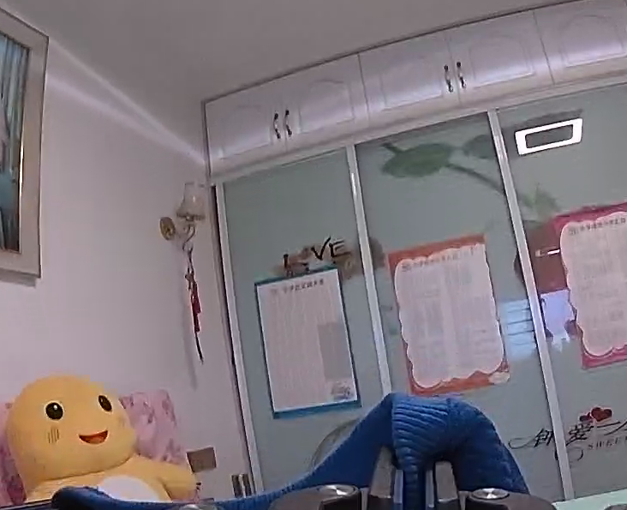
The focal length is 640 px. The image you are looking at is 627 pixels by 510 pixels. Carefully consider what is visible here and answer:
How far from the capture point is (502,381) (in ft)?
8.149

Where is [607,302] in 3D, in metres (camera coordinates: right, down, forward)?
(1.163, 0.177, 2.353)

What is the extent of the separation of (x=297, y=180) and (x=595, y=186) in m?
1.324

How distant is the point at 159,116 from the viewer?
2.791m

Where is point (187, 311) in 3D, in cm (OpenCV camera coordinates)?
(-53.8, 23.1, 267.5)

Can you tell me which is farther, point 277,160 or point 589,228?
point 277,160

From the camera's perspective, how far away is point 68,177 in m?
2.134

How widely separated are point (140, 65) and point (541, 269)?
74.92 inches

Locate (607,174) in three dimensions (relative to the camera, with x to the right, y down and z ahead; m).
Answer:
(1.194, -0.350, 2.427)

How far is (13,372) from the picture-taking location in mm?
1712

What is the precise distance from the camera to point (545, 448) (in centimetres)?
236.9

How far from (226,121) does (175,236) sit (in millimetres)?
725

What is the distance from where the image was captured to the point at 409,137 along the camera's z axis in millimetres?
2798

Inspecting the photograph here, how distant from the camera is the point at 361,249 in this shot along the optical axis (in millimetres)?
2781

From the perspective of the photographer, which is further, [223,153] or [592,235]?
[223,153]

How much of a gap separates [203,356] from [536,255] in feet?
4.793

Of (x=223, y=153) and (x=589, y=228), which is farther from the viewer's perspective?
(x=223, y=153)

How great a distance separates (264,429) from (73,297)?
1165 mm

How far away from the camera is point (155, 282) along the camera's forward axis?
8.238 ft

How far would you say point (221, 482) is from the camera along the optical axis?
2.544m

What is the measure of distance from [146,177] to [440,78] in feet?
4.396
